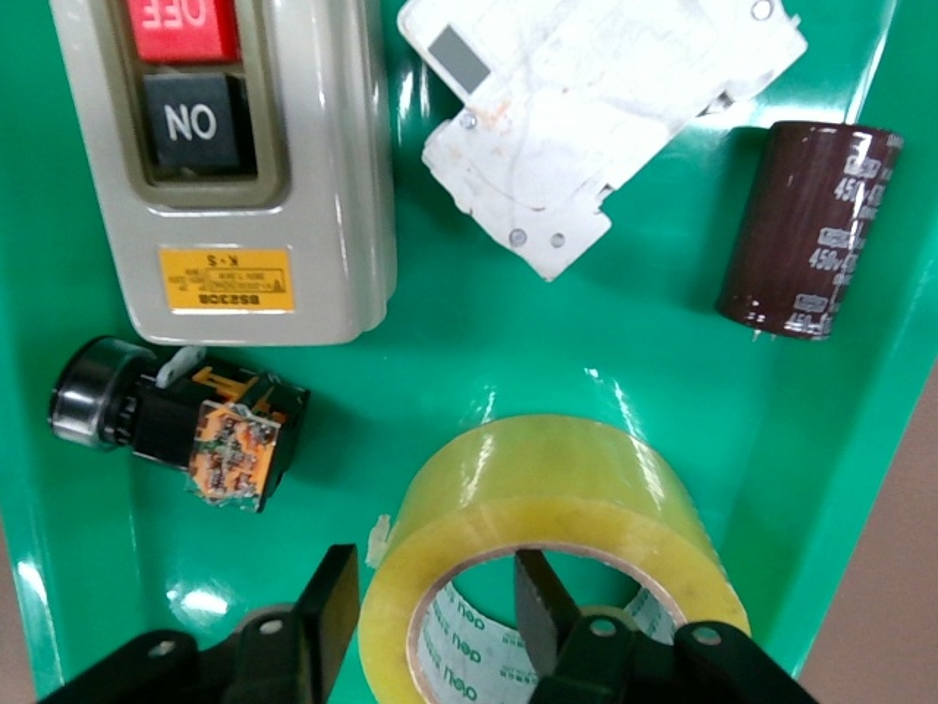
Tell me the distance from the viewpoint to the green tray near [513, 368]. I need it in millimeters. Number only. 183
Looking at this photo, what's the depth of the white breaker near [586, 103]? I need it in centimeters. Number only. 12.3
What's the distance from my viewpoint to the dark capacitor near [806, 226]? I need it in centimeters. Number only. 13.6
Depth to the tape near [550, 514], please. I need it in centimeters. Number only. 14.2
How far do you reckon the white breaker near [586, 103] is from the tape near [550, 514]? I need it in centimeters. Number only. 9.6
